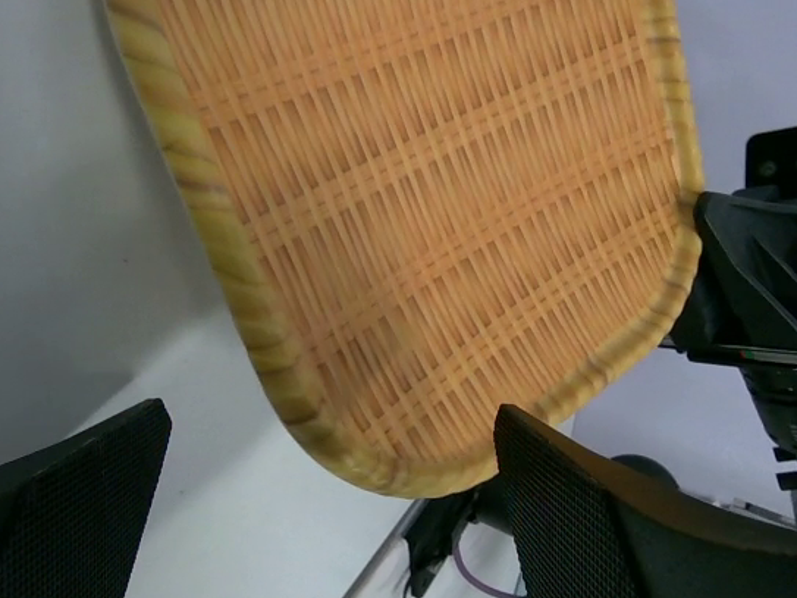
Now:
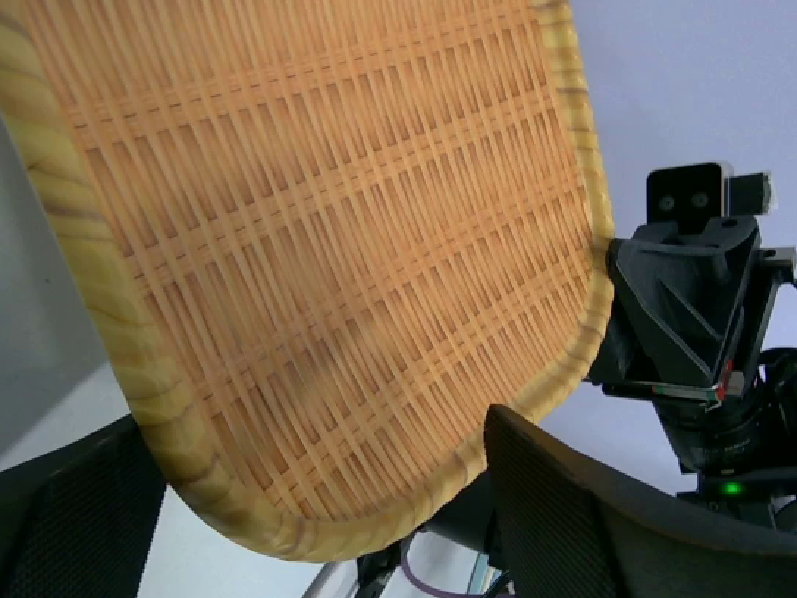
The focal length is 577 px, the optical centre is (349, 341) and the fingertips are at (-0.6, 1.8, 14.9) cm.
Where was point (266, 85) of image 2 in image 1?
[359, 57]
